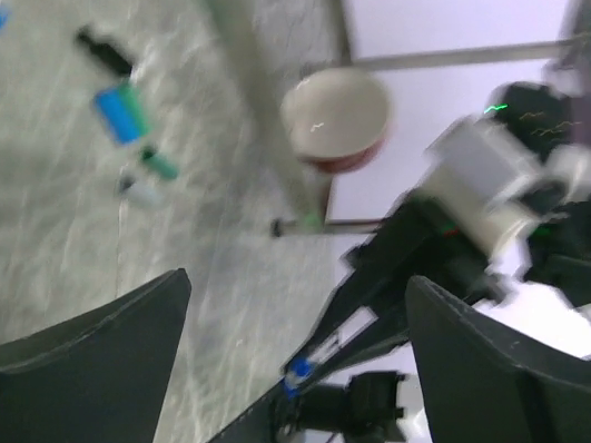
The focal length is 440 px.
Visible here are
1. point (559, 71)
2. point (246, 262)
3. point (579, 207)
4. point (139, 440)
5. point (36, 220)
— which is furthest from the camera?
point (559, 71)

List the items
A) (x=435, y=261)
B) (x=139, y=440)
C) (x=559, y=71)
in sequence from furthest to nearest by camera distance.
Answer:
(x=559, y=71) > (x=435, y=261) > (x=139, y=440)

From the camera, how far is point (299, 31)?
0.59 m

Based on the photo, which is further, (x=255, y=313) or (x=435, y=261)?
(x=255, y=313)

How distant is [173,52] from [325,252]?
19.50 inches

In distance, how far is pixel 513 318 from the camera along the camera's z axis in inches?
30.11

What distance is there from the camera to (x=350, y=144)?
422 millimetres

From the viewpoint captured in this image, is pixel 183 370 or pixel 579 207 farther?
pixel 183 370

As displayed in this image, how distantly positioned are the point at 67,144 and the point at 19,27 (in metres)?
0.05

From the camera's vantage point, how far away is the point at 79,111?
0.23 metres

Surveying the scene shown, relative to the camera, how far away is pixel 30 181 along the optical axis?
0.672 ft

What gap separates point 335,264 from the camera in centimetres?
83.5

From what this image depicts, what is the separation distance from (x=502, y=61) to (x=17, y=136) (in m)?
0.56

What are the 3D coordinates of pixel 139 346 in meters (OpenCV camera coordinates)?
(-0.039, 0.032, 0.110)

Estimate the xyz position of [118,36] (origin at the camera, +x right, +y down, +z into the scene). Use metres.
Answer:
(-0.103, -0.108, 0.259)

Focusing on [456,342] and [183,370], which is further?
[183,370]

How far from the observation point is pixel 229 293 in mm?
404

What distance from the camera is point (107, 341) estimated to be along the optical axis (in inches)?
3.70

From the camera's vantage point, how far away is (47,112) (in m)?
0.21

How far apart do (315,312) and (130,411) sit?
23.77 inches

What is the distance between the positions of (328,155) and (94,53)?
0.735ft

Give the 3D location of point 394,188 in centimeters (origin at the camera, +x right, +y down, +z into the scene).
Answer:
(19.5, -6.4, 85.3)

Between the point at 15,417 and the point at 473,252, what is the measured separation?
212 millimetres
